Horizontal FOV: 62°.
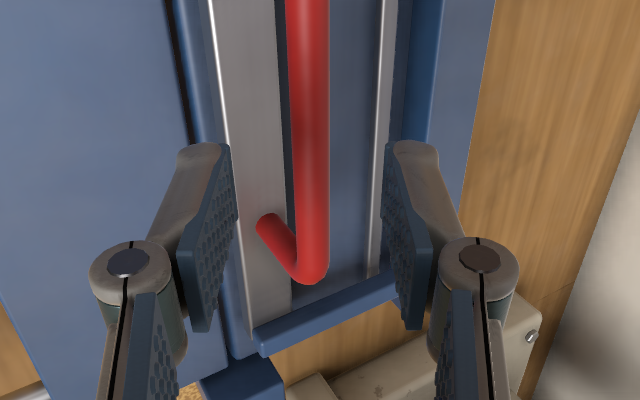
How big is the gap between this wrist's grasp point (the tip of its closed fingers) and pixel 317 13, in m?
0.051

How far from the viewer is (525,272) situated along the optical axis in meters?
0.593

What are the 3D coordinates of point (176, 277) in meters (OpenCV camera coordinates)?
(-0.031, 0.017, 0.115)

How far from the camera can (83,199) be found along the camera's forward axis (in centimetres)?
19.8

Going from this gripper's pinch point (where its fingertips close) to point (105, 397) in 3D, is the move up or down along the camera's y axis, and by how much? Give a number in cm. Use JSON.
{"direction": "down", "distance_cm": 2.9}

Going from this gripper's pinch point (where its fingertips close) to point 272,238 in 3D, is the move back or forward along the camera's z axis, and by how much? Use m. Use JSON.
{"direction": "forward", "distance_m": 0.081}

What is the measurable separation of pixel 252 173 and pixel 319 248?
0.047 meters

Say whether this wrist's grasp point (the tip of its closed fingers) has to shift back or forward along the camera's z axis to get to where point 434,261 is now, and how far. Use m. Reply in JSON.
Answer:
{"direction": "back", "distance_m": 0.022}

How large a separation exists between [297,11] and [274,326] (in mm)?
165

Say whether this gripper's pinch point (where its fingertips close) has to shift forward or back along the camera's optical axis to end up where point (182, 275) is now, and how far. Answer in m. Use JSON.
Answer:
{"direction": "back", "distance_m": 0.028}

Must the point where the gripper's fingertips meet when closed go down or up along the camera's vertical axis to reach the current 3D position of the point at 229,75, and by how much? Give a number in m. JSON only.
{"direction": "up", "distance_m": 0.046}

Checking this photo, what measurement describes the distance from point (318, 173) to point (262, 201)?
6.0 cm

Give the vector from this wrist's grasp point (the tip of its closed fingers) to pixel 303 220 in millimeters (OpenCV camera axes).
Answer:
(-2, 4, 43)

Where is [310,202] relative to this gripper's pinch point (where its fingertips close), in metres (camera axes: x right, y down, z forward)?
(0.000, -0.002, 0.037)

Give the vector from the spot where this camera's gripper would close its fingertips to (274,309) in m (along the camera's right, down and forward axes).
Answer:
(-0.019, 0.051, 0.125)

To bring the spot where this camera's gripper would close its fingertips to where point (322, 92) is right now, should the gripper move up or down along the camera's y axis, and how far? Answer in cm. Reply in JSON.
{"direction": "up", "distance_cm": 3.3}

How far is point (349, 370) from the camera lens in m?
0.503

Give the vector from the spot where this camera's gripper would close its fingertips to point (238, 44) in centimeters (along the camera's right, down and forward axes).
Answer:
(-2.4, -5.5, 4.5)

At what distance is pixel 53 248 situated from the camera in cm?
20.2

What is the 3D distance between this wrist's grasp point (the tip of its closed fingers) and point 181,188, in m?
0.032
